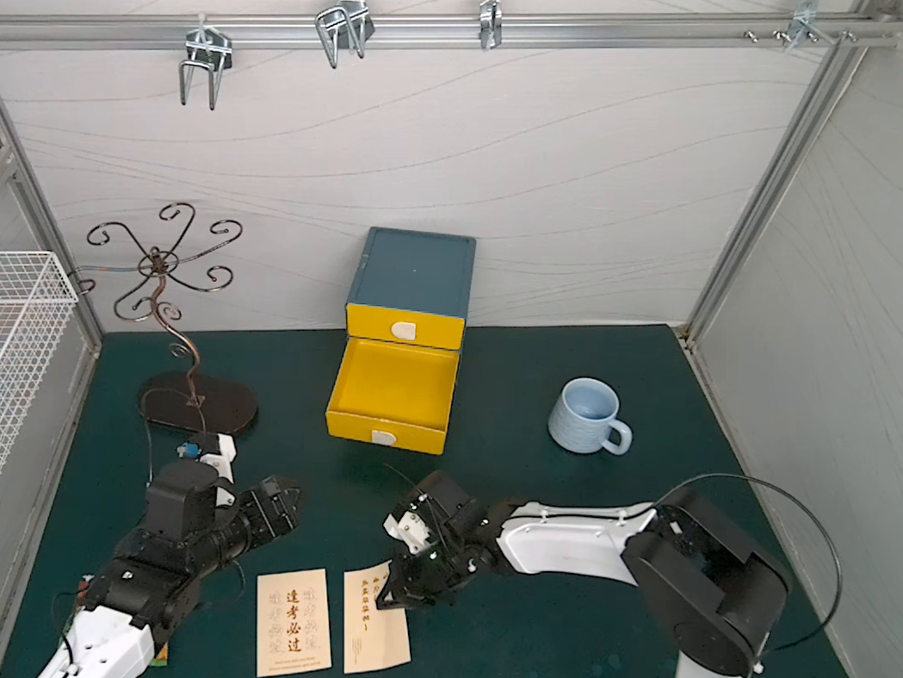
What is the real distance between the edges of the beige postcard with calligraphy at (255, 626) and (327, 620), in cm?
9.8
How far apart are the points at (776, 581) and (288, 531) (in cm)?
46.7
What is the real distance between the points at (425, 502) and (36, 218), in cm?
78.6
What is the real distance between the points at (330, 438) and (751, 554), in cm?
62.1
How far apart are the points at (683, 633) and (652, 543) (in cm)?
7.6
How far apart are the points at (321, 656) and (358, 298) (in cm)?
52.1
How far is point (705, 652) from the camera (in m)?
0.503
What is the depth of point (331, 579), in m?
0.918
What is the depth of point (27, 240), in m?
1.036
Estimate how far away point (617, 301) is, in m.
1.226
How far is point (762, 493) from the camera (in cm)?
107.6
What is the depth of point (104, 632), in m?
0.527
